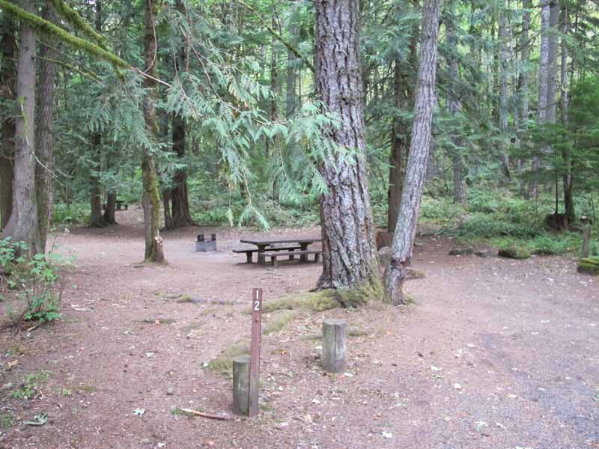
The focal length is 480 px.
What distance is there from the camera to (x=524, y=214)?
1648 cm

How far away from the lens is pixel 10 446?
130 inches

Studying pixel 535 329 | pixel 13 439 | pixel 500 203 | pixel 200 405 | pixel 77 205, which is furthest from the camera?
pixel 77 205

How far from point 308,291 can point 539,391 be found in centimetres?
334

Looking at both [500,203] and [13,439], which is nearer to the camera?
[13,439]

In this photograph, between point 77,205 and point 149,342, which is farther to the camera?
point 77,205

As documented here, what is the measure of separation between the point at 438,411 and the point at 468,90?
10099 mm

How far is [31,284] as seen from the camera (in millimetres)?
7391

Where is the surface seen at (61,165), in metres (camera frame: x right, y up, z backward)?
(-8.65, 2.17, -17.61)

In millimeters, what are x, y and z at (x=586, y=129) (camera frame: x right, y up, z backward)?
(7424, 2468, -12516)

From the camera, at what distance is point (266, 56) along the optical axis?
72.4 ft

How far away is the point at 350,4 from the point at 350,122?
5.12ft

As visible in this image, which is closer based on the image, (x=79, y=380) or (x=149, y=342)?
(x=79, y=380)

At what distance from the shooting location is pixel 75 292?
7.77 metres

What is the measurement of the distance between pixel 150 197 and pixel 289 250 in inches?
151

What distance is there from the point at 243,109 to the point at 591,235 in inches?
416

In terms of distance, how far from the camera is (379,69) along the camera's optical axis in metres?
12.9

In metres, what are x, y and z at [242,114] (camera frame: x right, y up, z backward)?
(-0.48, 0.93, -4.08)

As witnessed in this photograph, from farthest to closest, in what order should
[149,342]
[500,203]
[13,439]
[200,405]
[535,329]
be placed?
1. [500,203]
2. [535,329]
3. [149,342]
4. [200,405]
5. [13,439]

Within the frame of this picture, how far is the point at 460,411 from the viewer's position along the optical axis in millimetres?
4156

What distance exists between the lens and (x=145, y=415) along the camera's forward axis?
153 inches

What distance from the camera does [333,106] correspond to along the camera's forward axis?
248 inches

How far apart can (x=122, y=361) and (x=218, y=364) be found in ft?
3.29
